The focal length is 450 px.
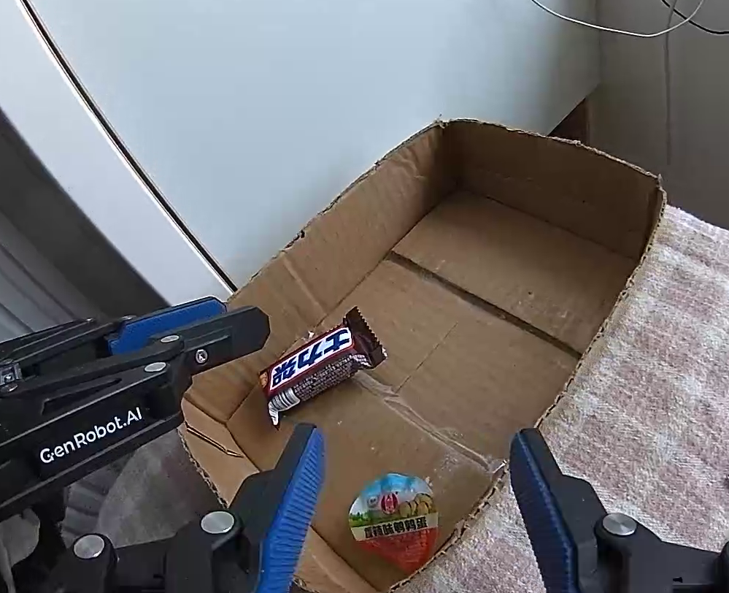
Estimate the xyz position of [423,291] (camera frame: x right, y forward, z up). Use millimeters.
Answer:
(37, 281, 4)

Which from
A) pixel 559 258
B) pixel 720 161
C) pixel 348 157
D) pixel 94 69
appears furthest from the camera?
pixel 720 161

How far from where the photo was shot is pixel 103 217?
8.93 inches

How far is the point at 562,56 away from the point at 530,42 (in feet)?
0.289

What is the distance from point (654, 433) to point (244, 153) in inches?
11.59

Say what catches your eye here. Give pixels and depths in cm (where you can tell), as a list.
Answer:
- round sealed snack cup (394, 521): 17.8 cm
- open cardboard box (616, 287)
- white wall (301, 44): 27.3 cm

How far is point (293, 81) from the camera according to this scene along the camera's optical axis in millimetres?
283

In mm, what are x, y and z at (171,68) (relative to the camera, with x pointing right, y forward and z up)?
(-116, 223, 134)

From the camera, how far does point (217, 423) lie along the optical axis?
10.34 inches

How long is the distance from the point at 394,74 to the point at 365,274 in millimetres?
171

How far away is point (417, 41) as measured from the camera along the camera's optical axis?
0.335 meters

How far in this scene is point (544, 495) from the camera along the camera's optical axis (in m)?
0.077

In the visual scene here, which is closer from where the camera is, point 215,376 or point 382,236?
point 215,376

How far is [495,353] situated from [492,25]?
1.119ft

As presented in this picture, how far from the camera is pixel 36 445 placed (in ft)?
0.275

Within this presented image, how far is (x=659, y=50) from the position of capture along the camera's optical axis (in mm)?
449

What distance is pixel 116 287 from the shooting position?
0.380m

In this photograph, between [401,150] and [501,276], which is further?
[401,150]
